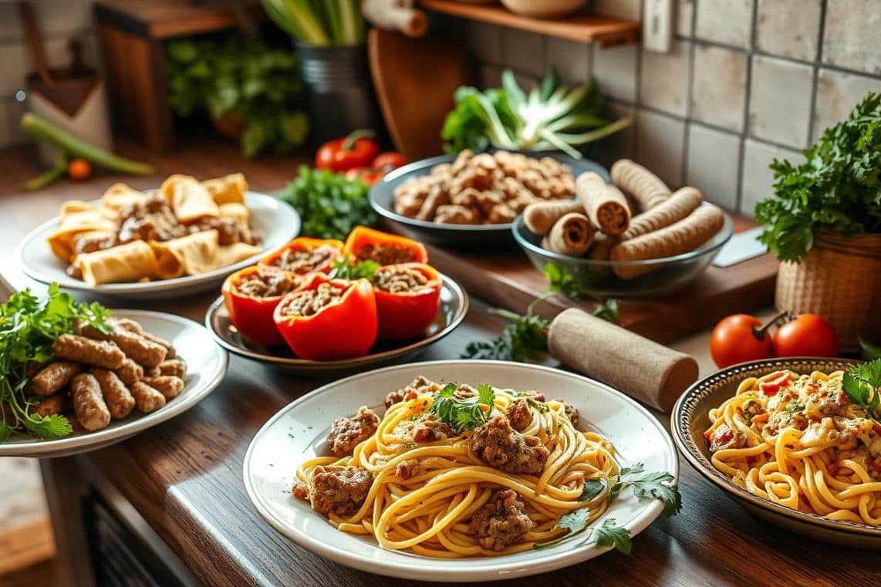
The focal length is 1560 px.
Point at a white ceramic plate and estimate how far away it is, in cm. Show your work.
Pixel: (262, 223)
Opposite edges: (28, 274), (298, 231)
Size in the image = √((298 − 28)² + (274 − 231)²) = 273 px
True size ≈ 25.0 cm
Distance from the camera = focal length × true size ÷ size in the image = 1560 × 25.0 ÷ 273 = 142.9 cm
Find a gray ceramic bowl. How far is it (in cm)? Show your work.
Pixel: (342, 366)
Opposite edges: (224, 347), (458, 325)
Size in the image = √((458 − 224)² + (347 − 325)²) = 235 px
True size ≈ 19.0 cm
Distance from the camera = focal length × true size ÷ size in the image = 1560 × 19.0 ÷ 235 = 126.1 cm
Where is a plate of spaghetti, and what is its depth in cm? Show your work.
Pixel: (461, 470)
Opposite edges: (244, 470), (676, 470)
Size in the image = 676 − 244 = 432 px
True size ≈ 29.2 cm
Distance from the camera = focal length × true size ÷ size in the image = 1560 × 29.2 ÷ 432 = 105.4 cm
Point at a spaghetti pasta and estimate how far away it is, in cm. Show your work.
Pixel: (461, 474)
Opposite edges: (297, 484), (617, 464)
Size in the image = √((617 − 297)² + (484 − 464)²) = 321 px
True size ≈ 21.6 cm
Distance from the camera = focal length × true size ÷ size in the image = 1560 × 21.6 ÷ 321 = 105.0 cm
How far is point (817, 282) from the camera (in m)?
1.26
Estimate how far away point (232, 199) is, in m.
1.52
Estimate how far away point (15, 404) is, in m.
1.13
